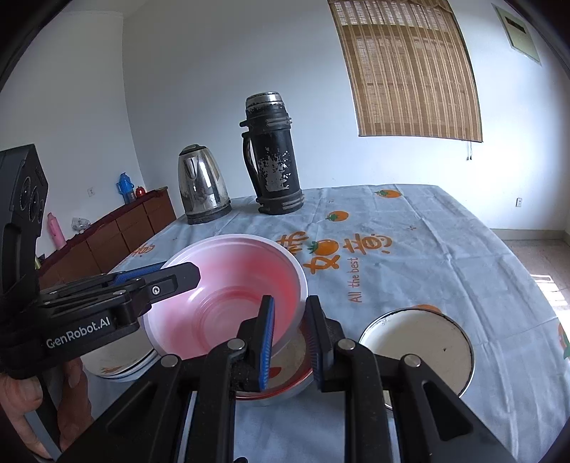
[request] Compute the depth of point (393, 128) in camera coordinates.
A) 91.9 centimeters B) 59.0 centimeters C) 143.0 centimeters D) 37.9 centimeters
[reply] C
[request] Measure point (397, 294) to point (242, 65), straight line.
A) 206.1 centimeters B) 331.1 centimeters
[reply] A
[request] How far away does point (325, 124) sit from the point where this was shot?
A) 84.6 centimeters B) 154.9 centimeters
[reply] B
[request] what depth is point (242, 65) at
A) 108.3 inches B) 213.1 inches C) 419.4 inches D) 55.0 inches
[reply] D
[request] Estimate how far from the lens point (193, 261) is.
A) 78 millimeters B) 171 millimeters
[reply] B
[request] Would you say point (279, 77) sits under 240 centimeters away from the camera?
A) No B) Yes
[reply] B
